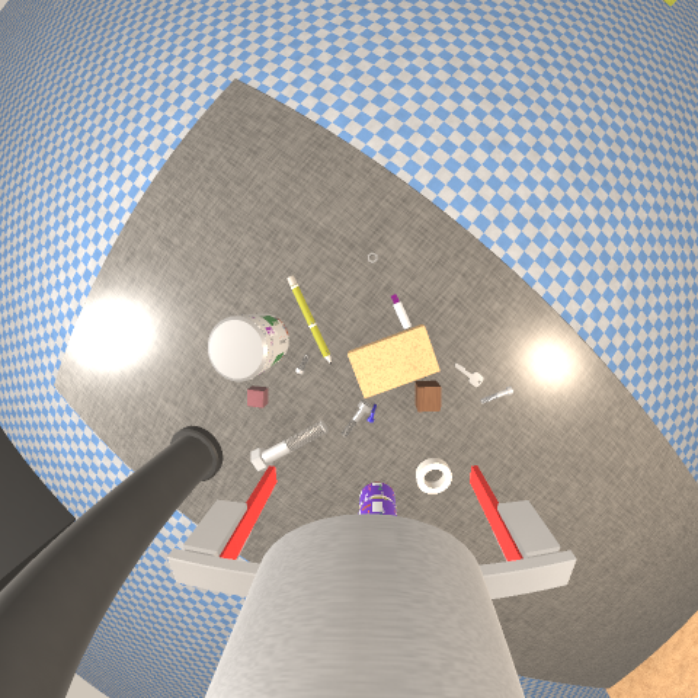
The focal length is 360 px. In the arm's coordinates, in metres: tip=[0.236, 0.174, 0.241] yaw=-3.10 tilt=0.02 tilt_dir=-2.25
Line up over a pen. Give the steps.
Pen: at (309, 317)
Spot straight below the gripper: (373, 367)
Gap right in the image ~ -0.084 m
Gap up in the image ~ 0.066 m
Image right, in the arm's axes = (cos(yaw), sin(yaw)) = (cos(-3.10), sin(-3.10)) = (-0.999, -0.042)
Image up, in the arm's axes = (-sin(yaw), cos(yaw)) = (0.042, -0.999)
Move = gap right * image right + gap up * image up = -0.084 * (-0.999, -0.042) + 0.066 * (0.042, -0.999) = (0.087, -0.062) m
Target = tip + move = (0.236, 0.174) + (0.087, -0.062) = (0.323, 0.112) m
Distance to move = sqrt(0.087**2 + (-0.062)**2) = 0.107 m
Lined up before the move (within 0.02 m)? 0.107 >= 0.02, so no
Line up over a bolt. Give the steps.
Bolt: at (356, 416)
Spot straight below the gripper: (373, 367)
Gap right in the image ~ -0.023 m
Gap up in the image ~ -0.070 m
Image right, in the arm's axes = (cos(yaw), sin(yaw)) = (cos(-3.10), sin(-3.10)) = (-0.999, -0.042)
Image up, in the arm's axes = (-sin(yaw), cos(yaw)) = (0.042, -0.999)
Move = gap right * image right + gap up * image up = -0.023 * (-0.999, -0.042) + (-0.070) * (0.042, -0.999) = (0.020, 0.071) m
Target = tip + move = (0.236, 0.174) + (0.020, 0.071) = (0.256, 0.245) m
Distance to move = sqrt(0.020**2 + 0.071**2) = 0.074 m
Lined up before the move (within 0.02 m)? 0.074 >= 0.02, so no
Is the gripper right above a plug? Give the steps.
Plug: at (400, 311)
Spot straight below the gripper: (373, 367)
Gap right in the image ~ 0.037 m
Gap up in the image ~ 0.072 m
Image right, in the arm's axes = (cos(yaw), sin(yaw)) = (cos(-3.10), sin(-3.10)) = (-0.999, -0.042)
Image up, in the arm's axes = (-sin(yaw), cos(yaw)) = (0.042, -0.999)
Move = gap right * image right + gap up * image up = 0.037 * (-0.999, -0.042) + 0.072 * (0.042, -0.999) = (-0.034, -0.073) m
Target = tip + move = (0.236, 0.174) + (-0.034, -0.073) = (0.202, 0.101) m
Distance to move = sqrt((-0.034)**2 + (-0.073)**2) = 0.081 m
Lined up (within 0.02 m)? 0.081 >= 0.02, so no
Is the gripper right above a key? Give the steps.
Key: at (471, 377)
Spot straight below the gripper: (373, 367)
Gap right in the image ~ 0.138 m
Gap up in the image ~ -0.020 m
Image right, in the arm's axes = (cos(yaw), sin(yaw)) = (cos(-3.10), sin(-3.10)) = (-0.999, -0.042)
Image up, in the arm's axes = (-sin(yaw), cos(yaw)) = (0.042, -0.999)
Move = gap right * image right + gap up * image up = 0.138 * (-0.999, -0.042) + (-0.020) * (0.042, -0.999) = (-0.139, 0.014) m
Target = tip + move = (0.236, 0.174) + (-0.139, 0.014) = (0.097, 0.188) m
Distance to move = sqrt((-0.139)**2 + 0.014**2) = 0.140 m
Lined up (within 0.02 m)? 0.140 >= 0.02, so no
